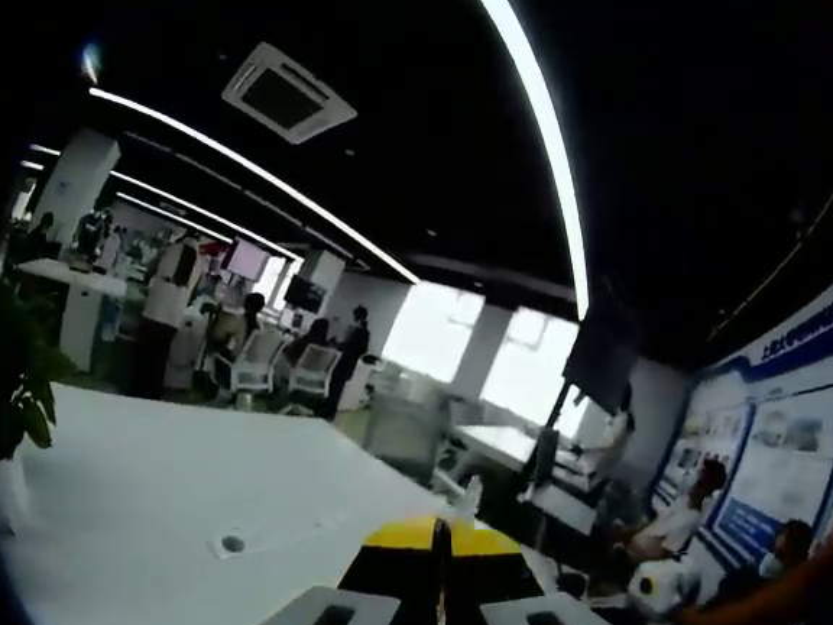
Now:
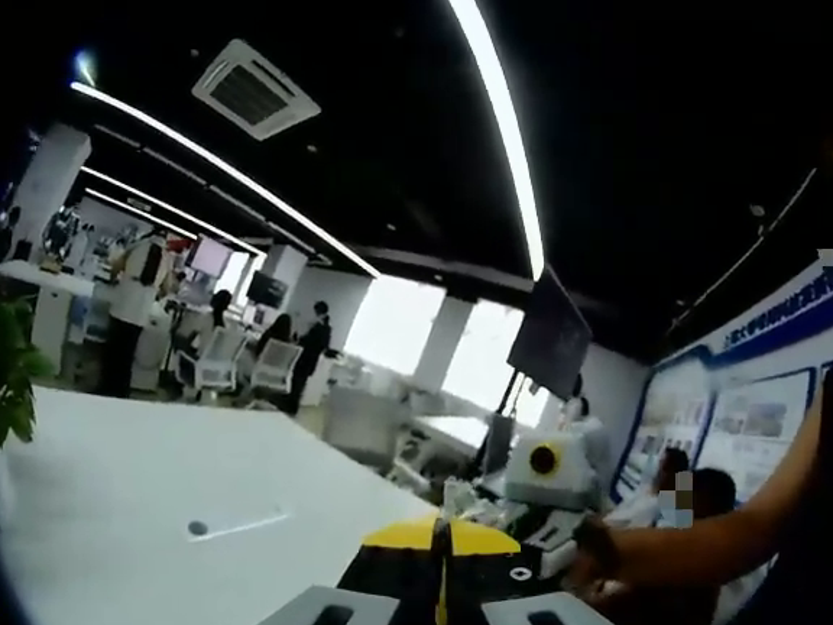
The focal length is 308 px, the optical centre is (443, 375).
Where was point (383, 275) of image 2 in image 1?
[423, 281]
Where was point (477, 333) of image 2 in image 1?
[517, 342]
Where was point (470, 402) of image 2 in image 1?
[509, 412]
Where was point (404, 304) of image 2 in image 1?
[443, 311]
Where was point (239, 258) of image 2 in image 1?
[276, 262]
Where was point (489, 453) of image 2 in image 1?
[538, 468]
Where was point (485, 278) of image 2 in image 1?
[524, 286]
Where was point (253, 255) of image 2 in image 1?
[290, 259]
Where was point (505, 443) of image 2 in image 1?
[552, 457]
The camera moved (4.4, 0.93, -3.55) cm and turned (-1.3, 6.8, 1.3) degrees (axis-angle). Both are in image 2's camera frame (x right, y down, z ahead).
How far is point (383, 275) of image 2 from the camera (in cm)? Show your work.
Same point in image 1: (423, 281)
Lens distortion: small
With the camera's turn undone = (423, 281) rotated by (1.3, -6.8, -1.3) degrees = (383, 273)
Disparity in y = 273 - 275 = -2 px, too small to triangulate
Estimated depth ≈ 561.0 cm
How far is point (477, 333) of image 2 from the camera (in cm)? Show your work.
Same point in image 1: (517, 342)
Lens distortion: small
With the camera's turn undone = (517, 342) rotated by (1.3, -6.8, -1.3) degrees = (479, 334)
Disparity in x = 479 - 477 = 2 px, too small to triangulate
Estimated depth ≈ 515.3 cm
